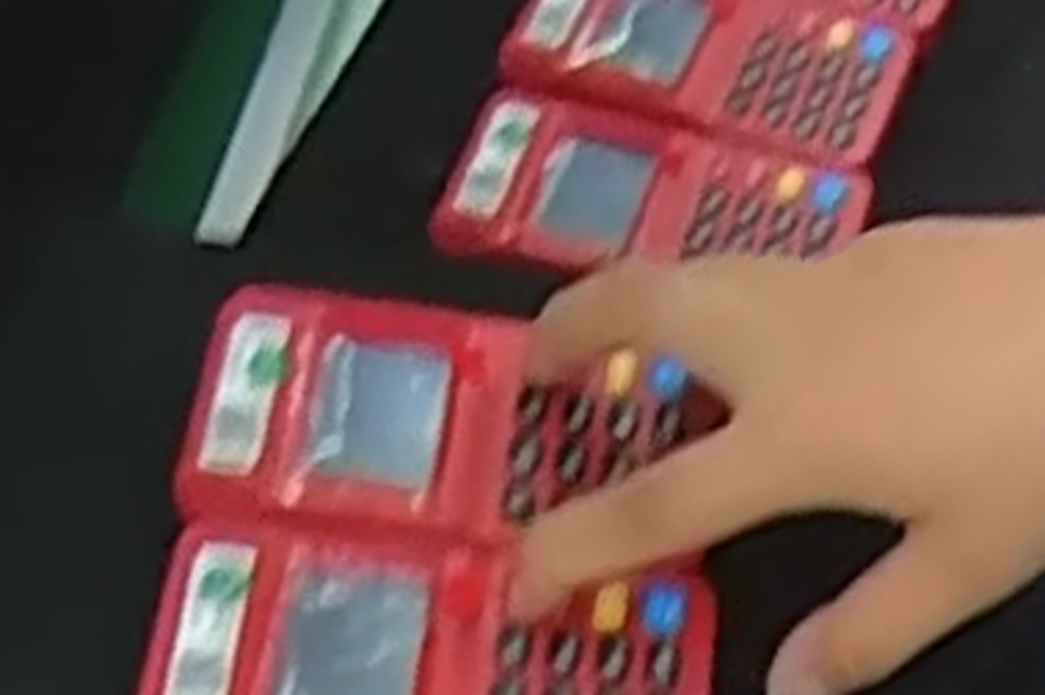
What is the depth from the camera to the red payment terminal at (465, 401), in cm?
46.8
